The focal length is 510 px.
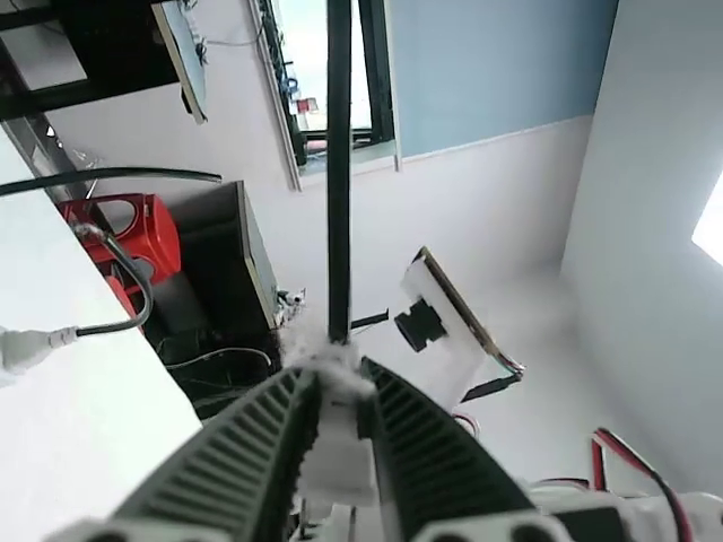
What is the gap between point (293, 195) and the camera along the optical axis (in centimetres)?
230.7

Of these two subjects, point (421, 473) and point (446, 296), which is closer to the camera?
point (421, 473)

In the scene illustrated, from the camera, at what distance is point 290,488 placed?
97mm

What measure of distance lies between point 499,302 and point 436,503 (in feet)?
10.474

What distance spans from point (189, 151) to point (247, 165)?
9.44 inches

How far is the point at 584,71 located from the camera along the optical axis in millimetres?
2270

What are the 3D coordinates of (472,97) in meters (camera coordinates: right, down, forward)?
(0.523, -0.717, 2.207)

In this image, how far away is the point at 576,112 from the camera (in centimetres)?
239.5

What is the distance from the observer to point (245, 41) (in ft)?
6.147

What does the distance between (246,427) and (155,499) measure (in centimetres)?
2.1

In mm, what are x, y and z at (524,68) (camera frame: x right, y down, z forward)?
(735, -832, 2181)

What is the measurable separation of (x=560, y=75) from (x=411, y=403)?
2473 mm

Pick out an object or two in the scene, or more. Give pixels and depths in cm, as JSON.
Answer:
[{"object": "white plug", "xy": [340, 446], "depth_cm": 12.9}]

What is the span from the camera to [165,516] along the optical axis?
8.1 centimetres

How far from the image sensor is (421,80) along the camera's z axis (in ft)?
6.894

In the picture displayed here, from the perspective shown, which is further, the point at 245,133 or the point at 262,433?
the point at 245,133

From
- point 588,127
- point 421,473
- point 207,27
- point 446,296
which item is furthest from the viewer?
point 588,127

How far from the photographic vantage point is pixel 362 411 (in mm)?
121
